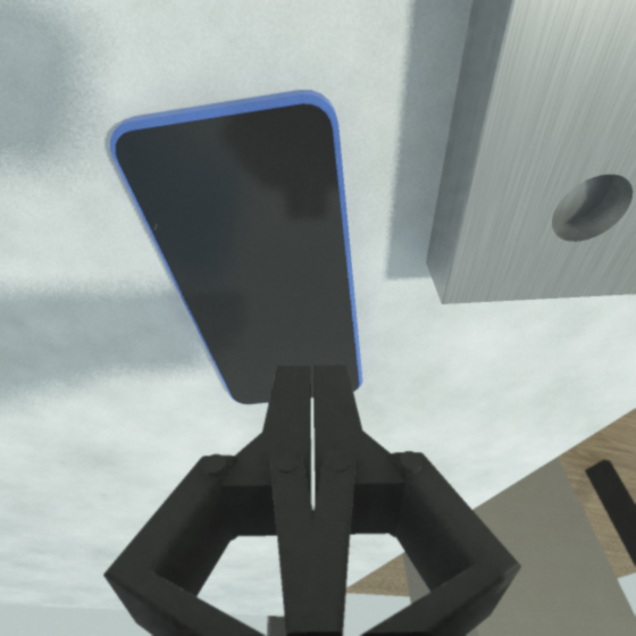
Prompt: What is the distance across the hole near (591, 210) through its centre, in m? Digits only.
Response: 0.023

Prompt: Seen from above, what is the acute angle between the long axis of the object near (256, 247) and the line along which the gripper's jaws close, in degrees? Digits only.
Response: 82

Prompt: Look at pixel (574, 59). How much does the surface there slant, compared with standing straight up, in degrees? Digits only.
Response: 90

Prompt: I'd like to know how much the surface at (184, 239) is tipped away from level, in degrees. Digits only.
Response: 0

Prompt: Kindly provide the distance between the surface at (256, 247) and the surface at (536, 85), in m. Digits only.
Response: 0.097

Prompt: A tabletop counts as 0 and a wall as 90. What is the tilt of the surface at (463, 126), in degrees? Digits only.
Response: 90

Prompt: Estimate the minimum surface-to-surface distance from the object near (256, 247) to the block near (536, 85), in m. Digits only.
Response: 0.031

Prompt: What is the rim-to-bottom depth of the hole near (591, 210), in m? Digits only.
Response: 0.011

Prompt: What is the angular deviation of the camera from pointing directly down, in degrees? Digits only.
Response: 44

